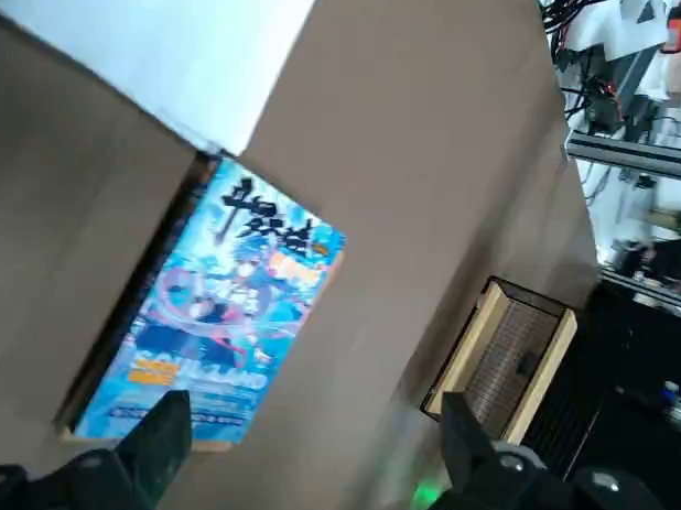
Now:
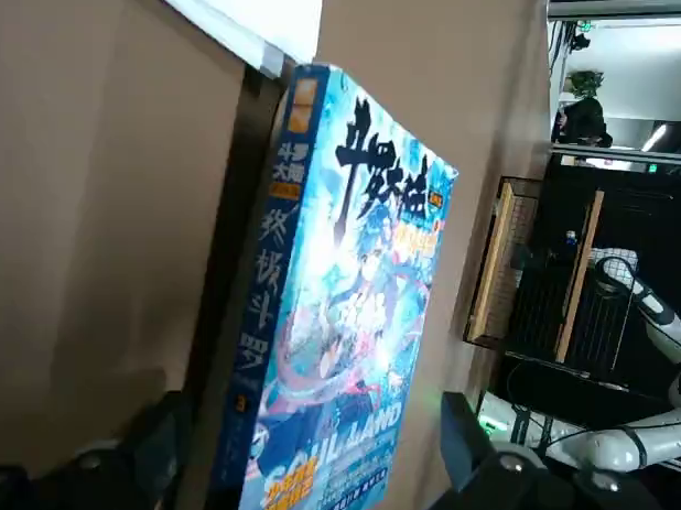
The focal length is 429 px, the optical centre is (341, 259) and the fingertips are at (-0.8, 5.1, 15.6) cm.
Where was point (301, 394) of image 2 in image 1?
[173, 317]
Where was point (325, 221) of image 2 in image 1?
[207, 229]
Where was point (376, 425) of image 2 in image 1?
[238, 379]
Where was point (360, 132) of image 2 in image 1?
[243, 192]
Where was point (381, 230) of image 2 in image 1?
[259, 251]
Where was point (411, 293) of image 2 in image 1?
[286, 303]
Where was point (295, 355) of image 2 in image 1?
[172, 292]
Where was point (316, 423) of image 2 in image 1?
[183, 343]
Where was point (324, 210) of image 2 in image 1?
[207, 224]
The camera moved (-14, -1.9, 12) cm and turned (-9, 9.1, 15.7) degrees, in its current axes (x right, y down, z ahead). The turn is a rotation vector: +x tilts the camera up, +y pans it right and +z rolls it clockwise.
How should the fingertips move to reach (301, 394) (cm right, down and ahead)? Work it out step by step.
Same point in image 1: (173, 317)
Lens distortion: small
With the camera's turn undone = (173, 317) rotated by (9, -9.1, -15.7) degrees = (108, 307)
Shift in x = 108 − 301 = -193 px
Pixels from centre = 108 − 341 = -233 px
Depth = (focal length × move right − pixels from centre × move ahead) / shift = (429 × (-14) − (-233) × 12) / (-193) = (-6006 − (-2796)) / (-193) = -3210 / (-193) = 16.6 cm
Right of the camera = (x − centre x) × depth / focal length = (301 − 341) × 16.6 / 429 = -1.5 cm
Down from the camera = (y − centre y) × depth / focal length = (394 − 259) × 16.6 / 429 = 5.2 cm
From the fingertips = (right, down, depth) − fingertips = (-1.5, 5.2, 16.6) − (-0.8, 5.1, 15.6) = (-0.7, 0.1, 1.0) cm
Would closing now pinch that exact spot? maybe
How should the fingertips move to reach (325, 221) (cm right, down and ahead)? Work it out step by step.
Same point in image 1: (207, 229)
Lens distortion: small
With the camera's turn undone = (207, 229) rotated by (9, -9.1, -15.7) degrees = (112, 207)
Shift in x = 112 − 325 = -213 px
Pixels from centre = 112 − 341 = -229 px
Depth = (focal length × move right − pixels from centre × move ahead) / shift = (429 × (-14) − (-229) × 12) / (-213) = (-6006 − (-2748)) / (-213) = -3258 / (-213) = 15.3 cm
Right of the camera = (x − centre x) × depth / focal length = (325 − 341) × 15.3 / 429 = -0.6 cm
Down from the camera = (y − centre y) × depth / focal length = (221 − 259) × 15.3 / 429 = -1.4 cm
From the fingertips = (right, down, depth) − fingertips = (-0.6, -1.4, 15.3) − (-0.8, 5.1, 15.6) = (0.2, -6.5, -0.3) cm
Would closing now pinch that exact spot? no
